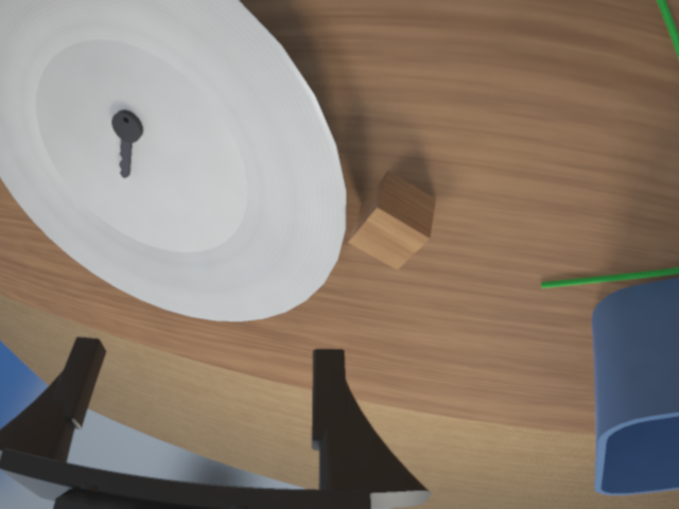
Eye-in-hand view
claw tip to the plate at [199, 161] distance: 0.132 meters
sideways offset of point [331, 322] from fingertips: right 0.043 meters
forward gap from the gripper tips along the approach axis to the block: 0.076 meters
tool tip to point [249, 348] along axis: 0.152 meters
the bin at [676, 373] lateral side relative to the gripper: right
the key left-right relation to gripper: left
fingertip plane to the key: 0.135 meters
